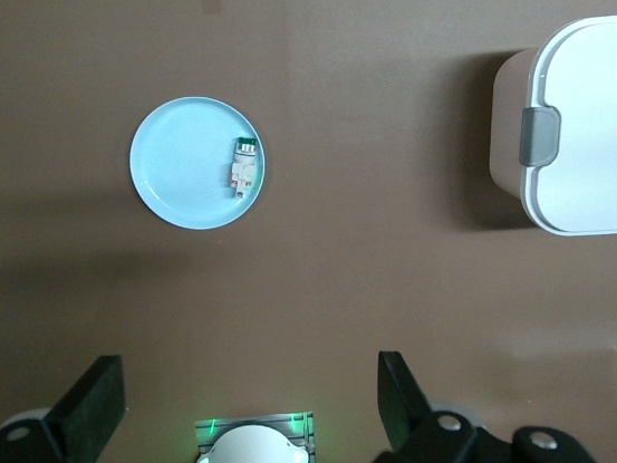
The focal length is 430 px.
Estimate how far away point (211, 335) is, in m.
0.675
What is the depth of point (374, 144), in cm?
61.4
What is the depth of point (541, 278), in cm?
67.3
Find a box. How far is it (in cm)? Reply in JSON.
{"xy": [589, 129], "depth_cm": 46.4}
